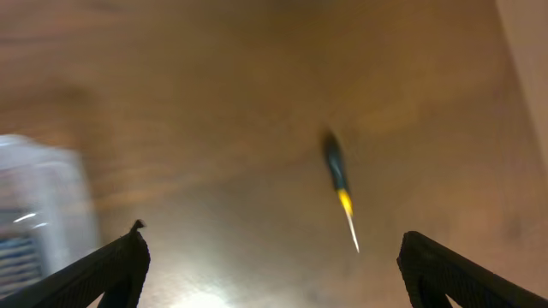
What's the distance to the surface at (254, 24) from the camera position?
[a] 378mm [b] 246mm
a

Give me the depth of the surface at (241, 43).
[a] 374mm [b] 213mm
a

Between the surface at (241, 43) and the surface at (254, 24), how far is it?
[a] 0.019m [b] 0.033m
b

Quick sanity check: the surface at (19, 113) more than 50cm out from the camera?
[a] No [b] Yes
a

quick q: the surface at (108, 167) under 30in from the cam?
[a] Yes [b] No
a

